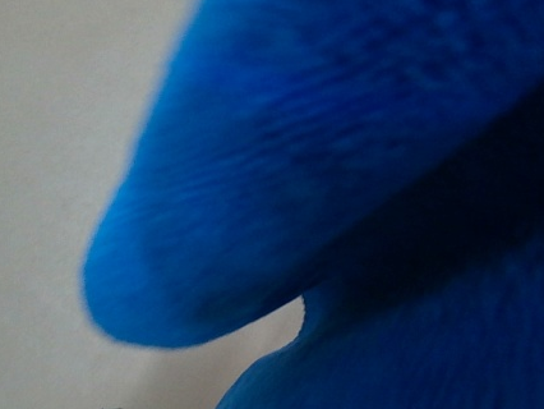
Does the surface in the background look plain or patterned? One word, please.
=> Plain
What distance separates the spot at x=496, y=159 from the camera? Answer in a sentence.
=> The distance between the lens and the spot at x=496, y=159 is 8.4 cm.
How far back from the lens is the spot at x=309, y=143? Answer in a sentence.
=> The camera is separated from the spot at x=309, y=143 by 8.5 cm.
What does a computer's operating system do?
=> It manages the computer's hardware and lets other programs run on it.
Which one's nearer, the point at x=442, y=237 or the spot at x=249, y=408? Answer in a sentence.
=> Between the point at x=442, y=237 and the spot at x=249, y=408, the one closer to the camera is the point at x=442, y=237.
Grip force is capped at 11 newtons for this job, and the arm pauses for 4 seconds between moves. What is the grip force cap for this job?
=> 11 newtons
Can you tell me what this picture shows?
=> It is a blurry close-up of something blue with a rounded tip and a finely textured surface, in front of a plain greyish-beige background.
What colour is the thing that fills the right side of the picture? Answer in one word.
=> Blue
